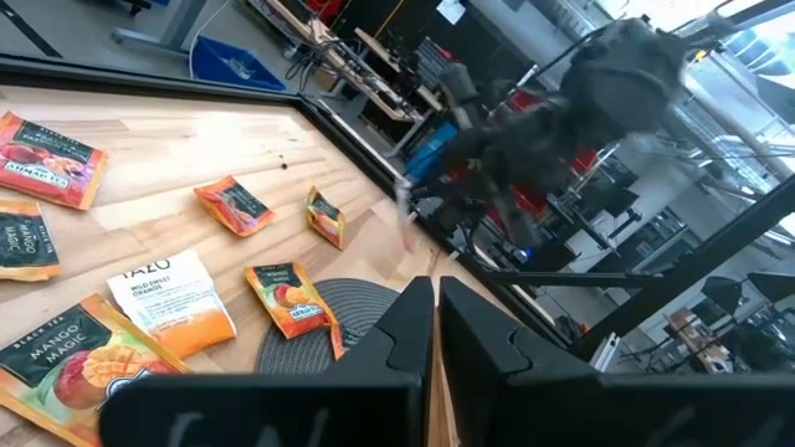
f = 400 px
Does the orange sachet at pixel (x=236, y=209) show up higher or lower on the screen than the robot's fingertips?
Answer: higher
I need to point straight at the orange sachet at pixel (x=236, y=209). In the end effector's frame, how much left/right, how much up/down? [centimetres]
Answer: 17.6 left / 6.5 down
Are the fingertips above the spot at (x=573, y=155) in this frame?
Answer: no
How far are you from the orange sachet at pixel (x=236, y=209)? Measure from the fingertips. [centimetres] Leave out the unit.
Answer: 34.5
